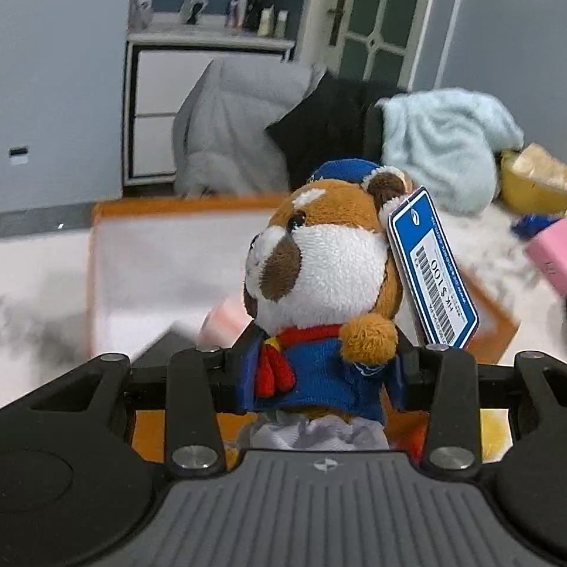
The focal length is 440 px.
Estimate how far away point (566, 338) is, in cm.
47.9
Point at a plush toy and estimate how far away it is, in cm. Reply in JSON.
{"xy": [323, 289], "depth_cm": 11.6}
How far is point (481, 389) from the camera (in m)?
0.09
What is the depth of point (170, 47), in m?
1.66
